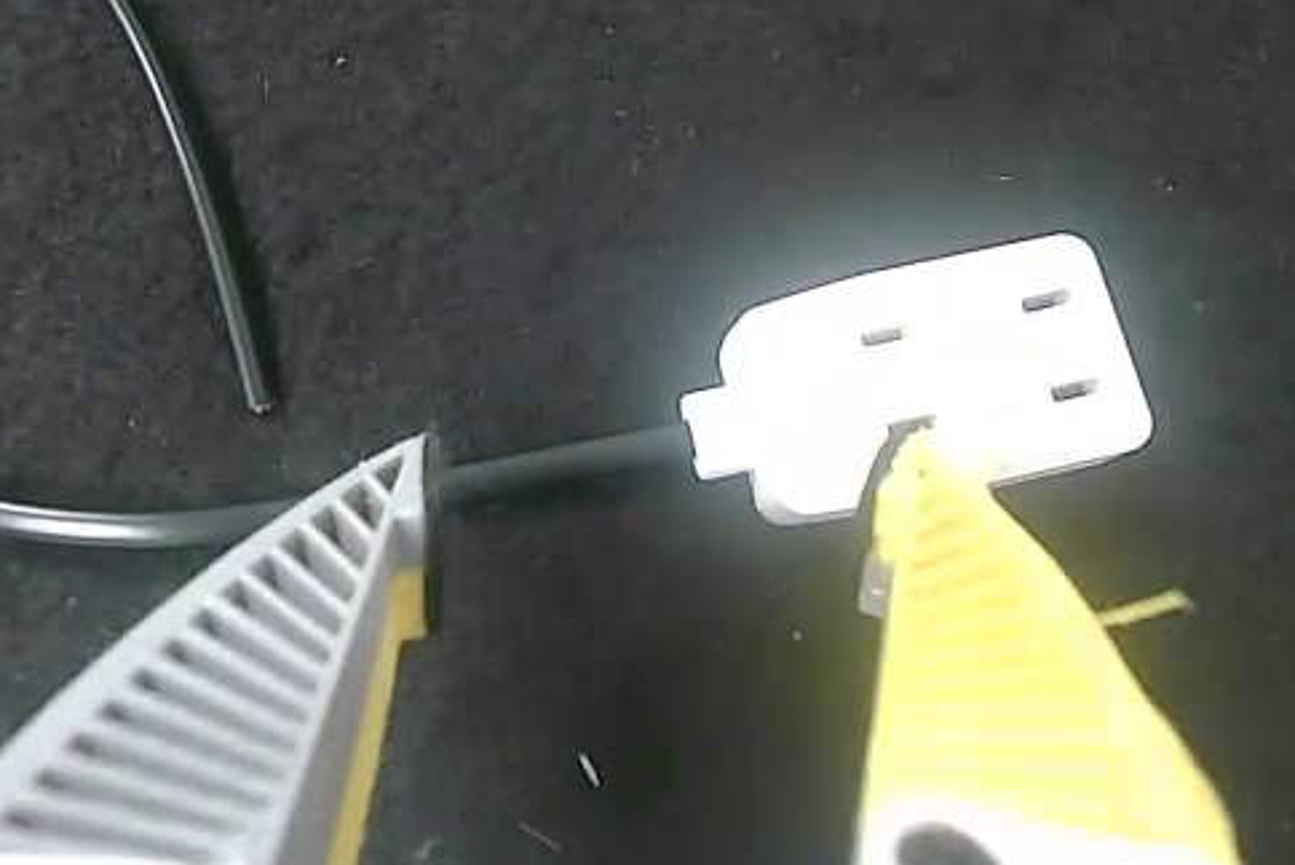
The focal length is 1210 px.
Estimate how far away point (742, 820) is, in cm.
15.1
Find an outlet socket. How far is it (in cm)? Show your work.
Position in the image: (927, 376)
Edges: (690, 429), (1125, 338)
Span in the image = sqrt((1125 - 690)^2 + (429 - 338)^2) = 444 px
True span ≈ 5.6 cm
Distance = focal length * true span / span in the image = 1210 * 5.6 / 444 = 15.3 cm
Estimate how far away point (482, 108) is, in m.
0.18
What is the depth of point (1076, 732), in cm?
8.8
